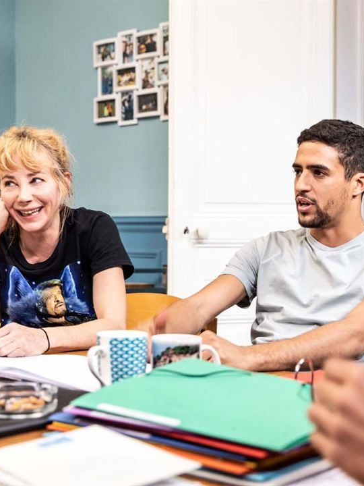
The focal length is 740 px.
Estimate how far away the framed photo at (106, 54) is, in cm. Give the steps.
Edges: (105, 39), (105, 65)
Actual size: about 15.4 cm
Size in pixels = 65 - 39 = 26 px
Depth = focal length * actual size / size in pixels = 740 * 15.4 / 26 = 438.3 cm
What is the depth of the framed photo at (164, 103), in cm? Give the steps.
Edges: (164, 84), (164, 121)
Actual size: about 19.7 cm
Size in pixels = 121 - 84 = 37 px
Depth = focal length * actual size / size in pixels = 740 * 19.7 / 37 = 394.0 cm
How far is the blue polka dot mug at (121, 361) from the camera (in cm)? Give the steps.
Edges: (87, 357), (147, 357)
Actual size: about 9.0 cm
Size in pixels = 147 - 87 = 60 px
Depth = focal length * actual size / size in pixels = 740 * 9.0 / 60 = 111.0 cm
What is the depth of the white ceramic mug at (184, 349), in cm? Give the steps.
Edges: (150, 356), (216, 351)
Actual size: about 9.8 cm
Size in pixels = sqrt((216 - 150)^2 + (356 - 351)^2) = 66 px
Depth = focal length * actual size / size in pixels = 740 * 9.8 / 66 = 109.9 cm
